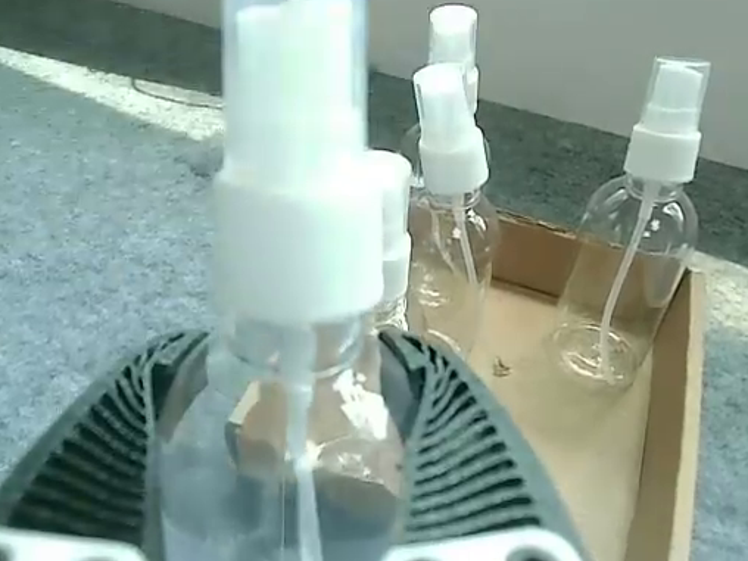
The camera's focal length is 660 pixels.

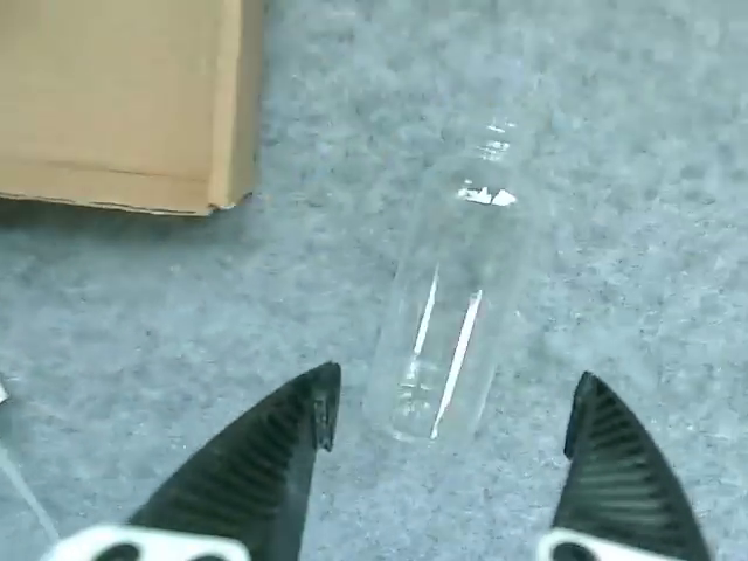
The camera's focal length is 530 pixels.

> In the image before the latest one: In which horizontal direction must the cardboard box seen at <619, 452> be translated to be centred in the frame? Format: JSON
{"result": "left"}
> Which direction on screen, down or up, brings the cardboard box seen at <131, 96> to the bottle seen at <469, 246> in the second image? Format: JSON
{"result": "down"}
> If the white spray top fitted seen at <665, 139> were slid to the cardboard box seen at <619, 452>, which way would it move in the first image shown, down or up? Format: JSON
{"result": "down"}
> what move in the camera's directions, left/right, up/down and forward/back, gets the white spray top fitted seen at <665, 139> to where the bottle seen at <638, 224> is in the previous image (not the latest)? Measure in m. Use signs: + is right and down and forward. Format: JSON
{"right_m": 0.000, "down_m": 0.030, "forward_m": 0.019}
